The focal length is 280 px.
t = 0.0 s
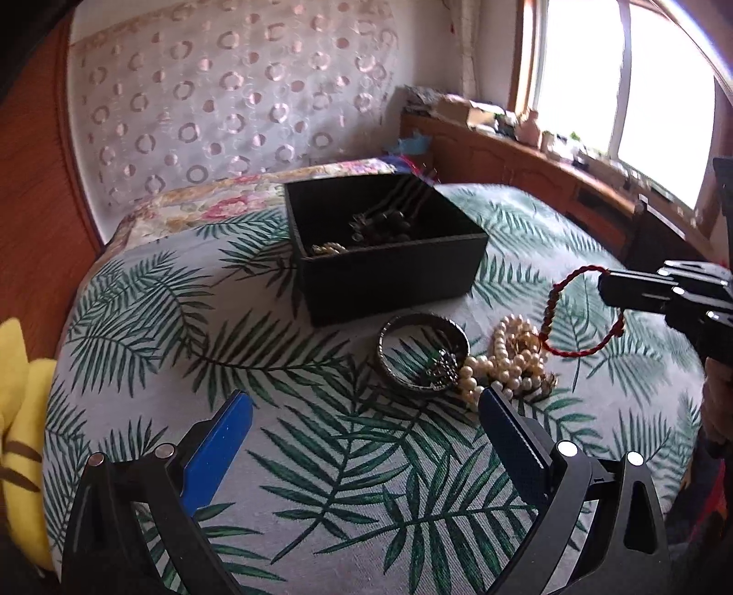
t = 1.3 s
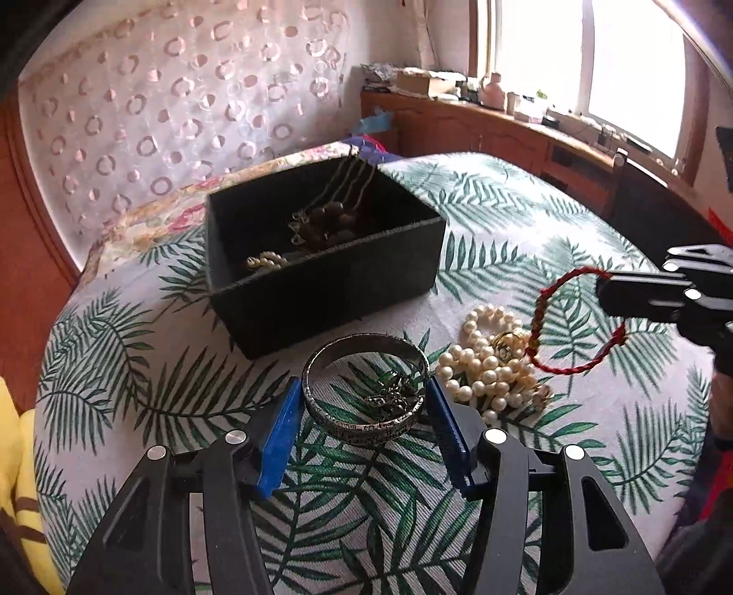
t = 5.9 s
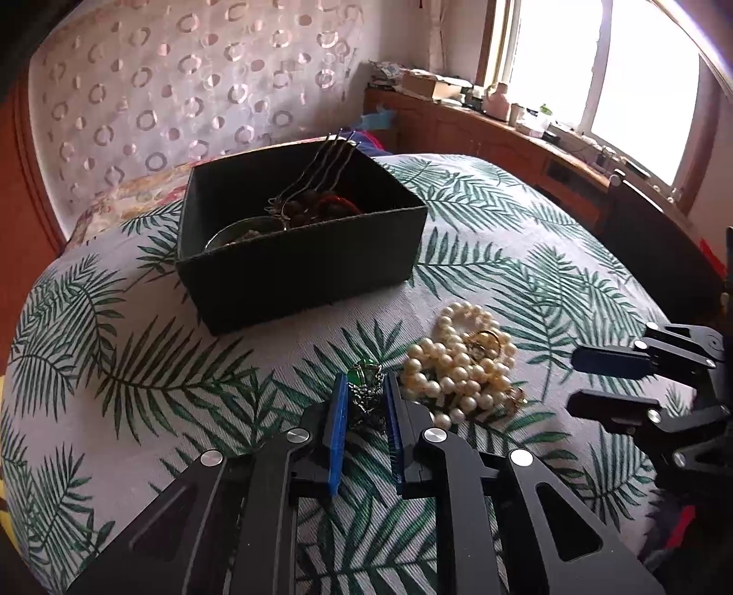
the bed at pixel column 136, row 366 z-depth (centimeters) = 12.2
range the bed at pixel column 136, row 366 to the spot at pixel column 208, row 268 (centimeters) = 8.4
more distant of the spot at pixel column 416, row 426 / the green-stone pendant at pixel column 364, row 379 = green-stone pendant at pixel column 364, row 379
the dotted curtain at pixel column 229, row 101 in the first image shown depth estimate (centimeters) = 129.1
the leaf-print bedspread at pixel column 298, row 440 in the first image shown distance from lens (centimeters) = 13.3
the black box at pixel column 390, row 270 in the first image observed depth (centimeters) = 16.9
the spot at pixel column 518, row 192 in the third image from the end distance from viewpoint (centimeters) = 41.6
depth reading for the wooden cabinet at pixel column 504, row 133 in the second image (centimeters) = 103.5
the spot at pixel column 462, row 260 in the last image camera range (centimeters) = 20.3
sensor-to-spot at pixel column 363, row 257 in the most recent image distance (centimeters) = 14.6
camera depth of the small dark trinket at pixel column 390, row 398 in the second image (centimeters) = 13.0
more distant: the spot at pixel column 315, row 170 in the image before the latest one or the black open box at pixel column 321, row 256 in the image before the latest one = spot at pixel column 315, row 170 in the image before the latest one
